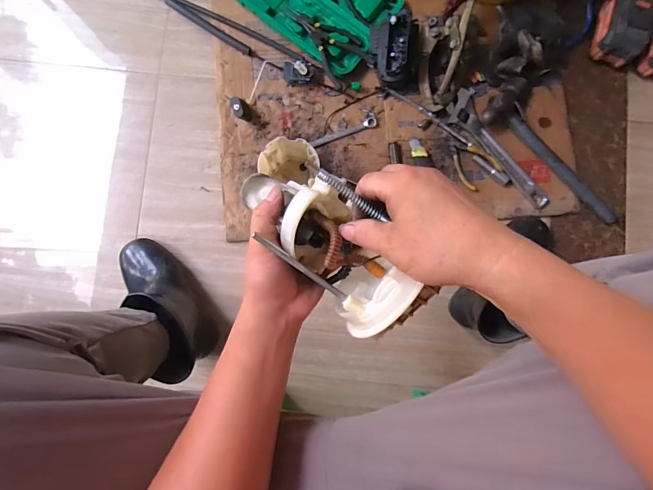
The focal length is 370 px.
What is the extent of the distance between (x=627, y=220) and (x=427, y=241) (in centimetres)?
74.4

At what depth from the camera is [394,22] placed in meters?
0.66

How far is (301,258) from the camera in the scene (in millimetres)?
367

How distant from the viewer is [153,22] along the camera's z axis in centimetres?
76.3

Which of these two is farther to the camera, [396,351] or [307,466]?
[396,351]

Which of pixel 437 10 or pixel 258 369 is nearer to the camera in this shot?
pixel 258 369

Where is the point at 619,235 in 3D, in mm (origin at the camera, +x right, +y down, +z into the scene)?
(586, -21, 753)

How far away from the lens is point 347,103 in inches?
28.90

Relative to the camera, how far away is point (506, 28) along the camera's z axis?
0.73 metres

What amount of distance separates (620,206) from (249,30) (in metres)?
0.83

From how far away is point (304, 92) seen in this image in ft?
2.40

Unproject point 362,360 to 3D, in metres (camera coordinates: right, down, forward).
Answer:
(0.067, 0.217, 0.718)

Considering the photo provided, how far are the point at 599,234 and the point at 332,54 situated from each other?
639 millimetres

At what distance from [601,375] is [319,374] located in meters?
0.55

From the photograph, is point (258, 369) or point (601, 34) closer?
point (258, 369)

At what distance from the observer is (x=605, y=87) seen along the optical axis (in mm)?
743

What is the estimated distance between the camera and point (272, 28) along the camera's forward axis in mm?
734

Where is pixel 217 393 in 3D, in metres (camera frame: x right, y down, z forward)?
(-0.091, 0.123, 0.319)

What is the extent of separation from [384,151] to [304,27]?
11.42 inches

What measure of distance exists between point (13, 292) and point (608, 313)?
88.1 cm

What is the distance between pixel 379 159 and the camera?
0.73 meters
